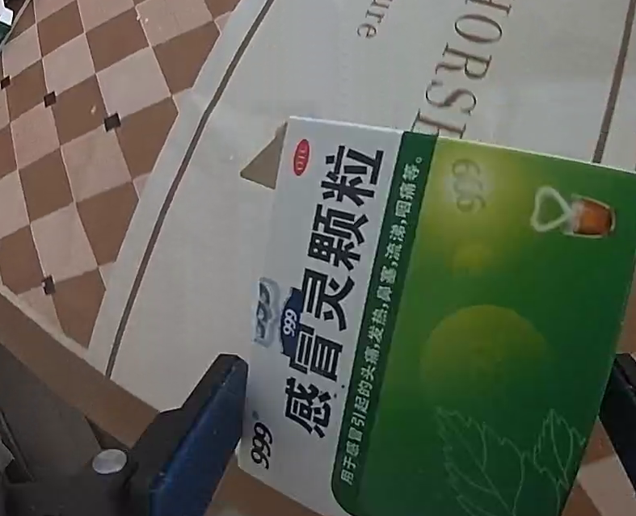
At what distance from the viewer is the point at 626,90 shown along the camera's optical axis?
0.217m

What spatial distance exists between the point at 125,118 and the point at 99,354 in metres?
0.147

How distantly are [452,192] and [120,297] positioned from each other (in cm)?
24.0

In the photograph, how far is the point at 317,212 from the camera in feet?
0.356

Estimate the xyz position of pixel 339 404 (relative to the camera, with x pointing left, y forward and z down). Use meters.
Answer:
(-0.004, 0.105, 0.032)

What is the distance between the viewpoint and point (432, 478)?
9.3 centimetres

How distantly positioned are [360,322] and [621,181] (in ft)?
0.191

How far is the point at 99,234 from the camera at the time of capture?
28.9 centimetres

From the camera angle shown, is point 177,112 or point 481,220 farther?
point 177,112

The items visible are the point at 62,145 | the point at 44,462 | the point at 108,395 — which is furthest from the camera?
the point at 44,462

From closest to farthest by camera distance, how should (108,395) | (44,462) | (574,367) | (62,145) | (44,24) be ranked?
(574,367), (108,395), (62,145), (44,24), (44,462)

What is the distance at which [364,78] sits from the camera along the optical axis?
257 mm

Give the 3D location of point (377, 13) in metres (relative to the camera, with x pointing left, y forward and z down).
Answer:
(-0.030, 0.262, -0.142)

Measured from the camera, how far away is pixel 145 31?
1.009 feet

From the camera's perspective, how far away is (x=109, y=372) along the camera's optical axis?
275 millimetres

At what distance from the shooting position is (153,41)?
0.996ft

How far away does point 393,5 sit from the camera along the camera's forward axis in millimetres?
260

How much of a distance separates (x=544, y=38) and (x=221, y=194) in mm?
199

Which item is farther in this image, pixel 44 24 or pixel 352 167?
pixel 44 24

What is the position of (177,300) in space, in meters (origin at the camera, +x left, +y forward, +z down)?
(0.079, 0.268, 0.024)

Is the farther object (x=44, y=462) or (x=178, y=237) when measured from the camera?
(x=44, y=462)

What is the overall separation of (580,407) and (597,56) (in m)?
0.227

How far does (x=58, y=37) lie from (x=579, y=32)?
0.381 metres
